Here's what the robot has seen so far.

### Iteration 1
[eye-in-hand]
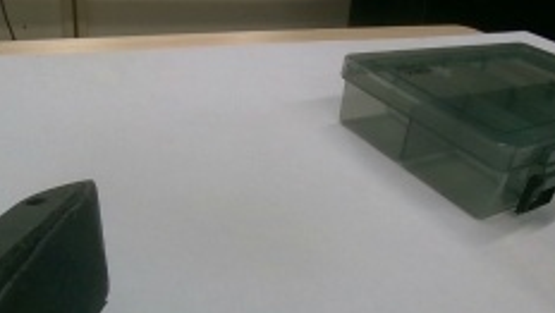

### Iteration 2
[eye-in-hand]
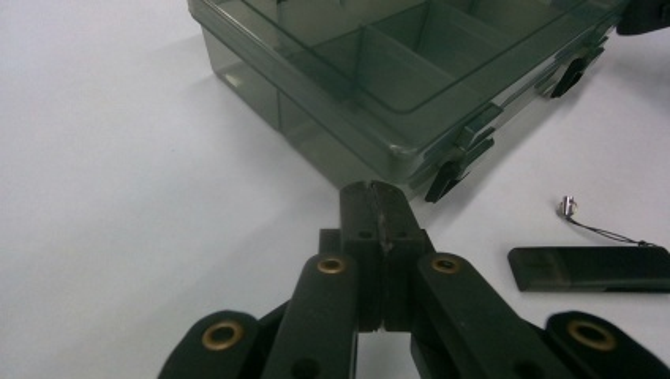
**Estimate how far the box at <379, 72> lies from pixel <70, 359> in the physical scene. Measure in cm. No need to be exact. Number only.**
14

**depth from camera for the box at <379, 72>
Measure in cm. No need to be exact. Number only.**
13

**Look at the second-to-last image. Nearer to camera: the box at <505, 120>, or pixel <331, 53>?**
box at <505, 120>

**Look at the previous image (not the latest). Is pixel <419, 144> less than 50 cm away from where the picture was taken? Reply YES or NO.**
YES

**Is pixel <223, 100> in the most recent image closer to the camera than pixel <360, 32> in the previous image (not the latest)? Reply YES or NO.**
YES

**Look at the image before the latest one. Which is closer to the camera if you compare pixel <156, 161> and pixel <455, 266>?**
pixel <455, 266>

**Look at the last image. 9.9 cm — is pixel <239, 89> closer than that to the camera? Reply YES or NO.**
NO

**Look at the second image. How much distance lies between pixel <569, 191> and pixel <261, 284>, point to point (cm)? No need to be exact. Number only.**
15

